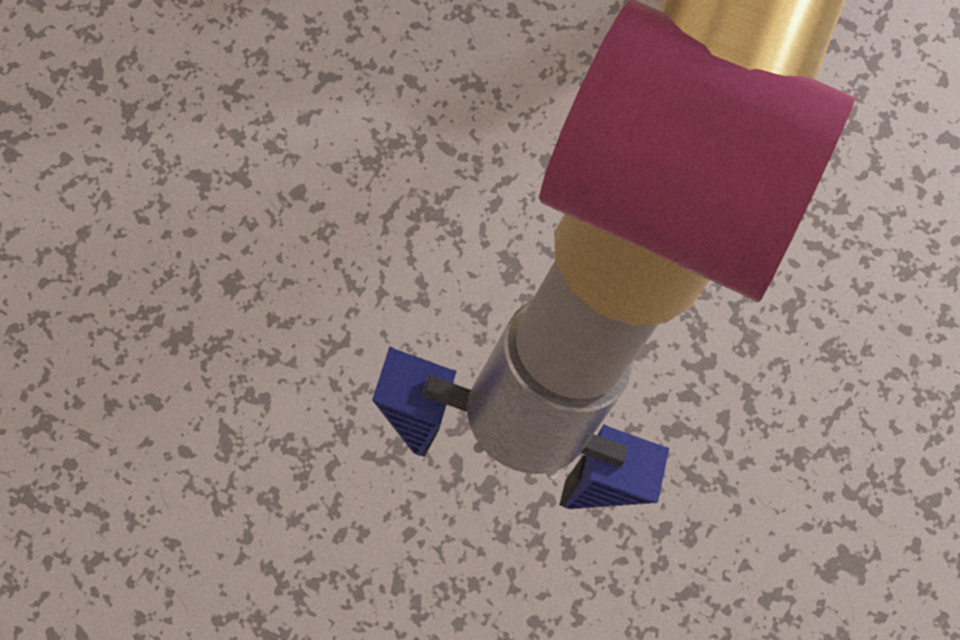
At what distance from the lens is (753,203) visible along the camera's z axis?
0.616 meters

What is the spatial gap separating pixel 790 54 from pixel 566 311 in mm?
139

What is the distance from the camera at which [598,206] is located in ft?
2.094

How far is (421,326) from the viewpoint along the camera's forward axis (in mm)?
1265

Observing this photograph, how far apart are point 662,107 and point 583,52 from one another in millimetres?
705

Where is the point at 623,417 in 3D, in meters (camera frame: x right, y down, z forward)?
(0.096, 0.065, 1.251)

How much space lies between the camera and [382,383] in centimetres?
81.7

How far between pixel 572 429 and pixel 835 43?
62.9cm

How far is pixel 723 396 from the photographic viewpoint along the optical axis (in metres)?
1.254

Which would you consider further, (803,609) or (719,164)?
(803,609)

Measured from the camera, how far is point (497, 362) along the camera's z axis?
774 millimetres

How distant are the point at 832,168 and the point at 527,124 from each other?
21.3cm

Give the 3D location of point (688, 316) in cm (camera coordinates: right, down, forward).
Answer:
(14.1, -0.2, 126.8)

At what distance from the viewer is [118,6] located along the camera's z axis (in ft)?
4.332

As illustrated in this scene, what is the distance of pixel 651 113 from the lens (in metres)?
0.618

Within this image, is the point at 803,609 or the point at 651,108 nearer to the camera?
the point at 651,108

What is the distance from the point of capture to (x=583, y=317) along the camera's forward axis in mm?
712

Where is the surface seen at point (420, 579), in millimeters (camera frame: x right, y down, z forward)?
(-39, 169, 1224)

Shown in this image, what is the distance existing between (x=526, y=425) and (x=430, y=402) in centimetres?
6.1

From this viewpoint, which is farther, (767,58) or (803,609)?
(803,609)

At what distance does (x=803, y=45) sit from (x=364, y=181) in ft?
2.223
